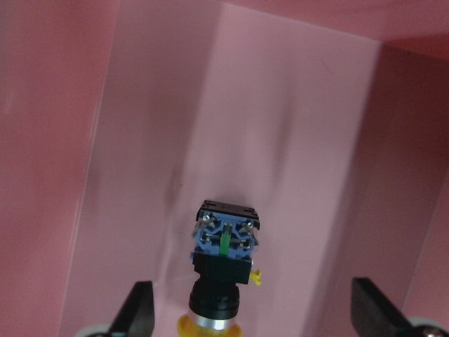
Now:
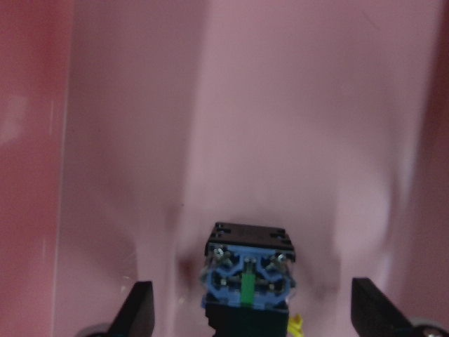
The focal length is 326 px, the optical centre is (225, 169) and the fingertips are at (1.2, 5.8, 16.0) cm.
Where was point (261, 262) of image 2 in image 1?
[236, 226]
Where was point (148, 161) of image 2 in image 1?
[158, 150]
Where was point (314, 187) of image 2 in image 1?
[278, 179]
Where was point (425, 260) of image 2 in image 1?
[353, 238]
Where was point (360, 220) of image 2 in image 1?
[308, 206]
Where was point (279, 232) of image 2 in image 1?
[250, 209]
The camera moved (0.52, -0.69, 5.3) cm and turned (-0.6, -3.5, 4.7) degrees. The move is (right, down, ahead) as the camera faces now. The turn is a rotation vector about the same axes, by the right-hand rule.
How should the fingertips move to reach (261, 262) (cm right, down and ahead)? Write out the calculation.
Same point in image 1: (236, 226)
Lens distortion: small
Corrected for the turn = (236, 226) rotated by (0.6, 3.5, -4.7) degrees = (260, 221)
Shift in y = 221 - 262 = -41 px
Pixels from centre = 221 - 169 = 52 px
Depth = (focal length × move down - pixels from centre × move ahead) / shift = (326 × (-0.69) - 52 × 5.3) / (-41) = (-224.94 - 275.6) / (-41) = -500.54 / (-41) = 12.2 cm
Right of the camera = (x - centre x) × depth / focal length = (261 - 225) × 12.2 / 326 = 1.3 cm
Down from the camera = (y - centre y) × depth / focal length = (262 - 169) × 12.2 / 326 = 3.5 cm
From the fingertips = (right, down, depth) - fingertips = (1.3, 3.5, 12.2) - (1.2, 5.8, 16.0) = (0.1, -2.3, -3.8) cm
Would the fingertips close on that exact spot? no
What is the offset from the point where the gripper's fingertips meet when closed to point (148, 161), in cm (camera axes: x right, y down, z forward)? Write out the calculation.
Same point in image 1: (158, 150)
Lens distortion: small
Corrected for the turn = (158, 150) rotated by (0.6, 3.5, -4.7) degrees = (177, 151)
Shift in x = 177 - 148 = 29 px
Pixels from centre = 177 - 225 = -48 px
Depth = (focal length × move right - pixels from centre × move ahead) / shift = (326 × 0.52 - (-48) × 5.3) / 29 = (169.52 - (-254.4)) / 29 = 423.92 / 29 = 14.6 cm
Right of the camera = (x - centre x) × depth / focal length = (148 - 225) × 14.6 / 326 = -3.4 cm
Down from the camera = (y - centre y) × depth / focal length = (161 - 169) × 14.6 / 326 = -0.4 cm
From the fingertips = (right, down, depth) - fingertips = (-3.4, -0.4, 14.6) - (1.2, 5.8, 16.0) = (-4.6, -6.2, -1.4) cm
Would the fingertips close on that exact spot? no
